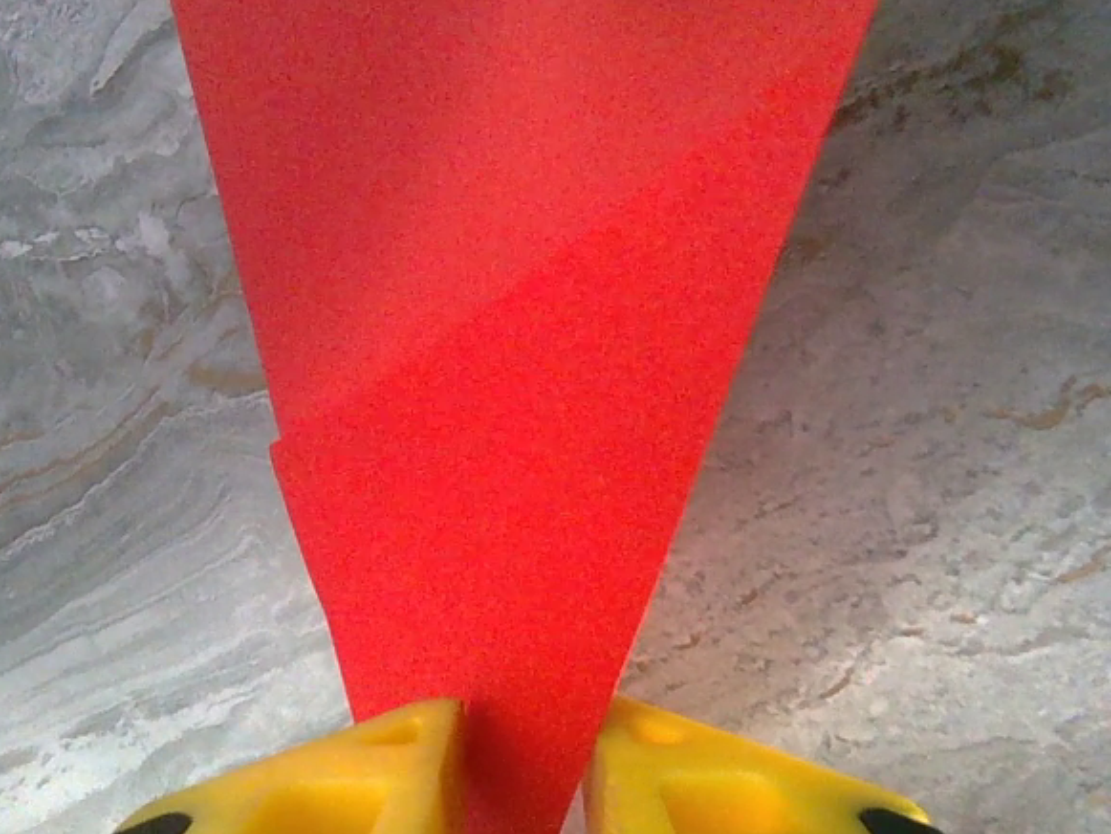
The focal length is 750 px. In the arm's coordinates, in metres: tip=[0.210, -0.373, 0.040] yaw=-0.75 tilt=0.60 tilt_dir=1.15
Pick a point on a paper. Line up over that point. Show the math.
Paper: at (519, 341)
Where the gripper would land: (532, 724)
Error right in the image ~ -0.002 m
Error up in the image ~ 0.054 m
Image right, in the arm's axes = (cos(yaw), sin(yaw)) = (cos(-0.75), sin(-0.75)) = (0.732, -0.682)
Image up, in the arm's axes = (-sin(yaw), cos(yaw)) = (0.682, 0.732)
Move = error right * image right + error up * image up = -0.002 * (0.732, -0.682) + 0.054 * (0.682, 0.732) = (0.035, 0.041) m
Target = tip + move = (0.210, -0.373) + (0.035, 0.041) = (0.245, -0.332) m
Distance to move = sqrt(0.035**2 + 0.041**2) = 0.054 m
Already lined up (within 0.02 m)? 0.054 >= 0.02, so no
